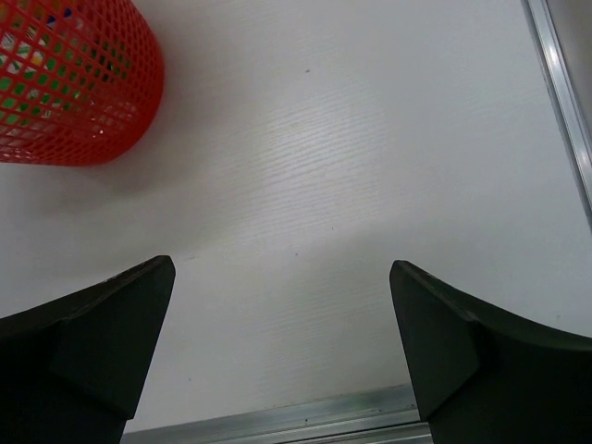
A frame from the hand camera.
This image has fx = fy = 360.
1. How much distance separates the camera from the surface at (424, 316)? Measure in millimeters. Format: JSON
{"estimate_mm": 111}
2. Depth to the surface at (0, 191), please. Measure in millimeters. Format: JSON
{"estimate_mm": 396}
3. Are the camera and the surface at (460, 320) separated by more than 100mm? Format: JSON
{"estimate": false}
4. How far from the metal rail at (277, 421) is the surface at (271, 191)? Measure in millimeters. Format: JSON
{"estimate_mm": 216}
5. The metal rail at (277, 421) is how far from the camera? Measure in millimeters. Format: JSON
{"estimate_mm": 337}
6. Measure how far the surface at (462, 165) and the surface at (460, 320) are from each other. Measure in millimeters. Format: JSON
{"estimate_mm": 260}
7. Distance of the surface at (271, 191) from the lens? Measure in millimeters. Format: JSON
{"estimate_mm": 341}
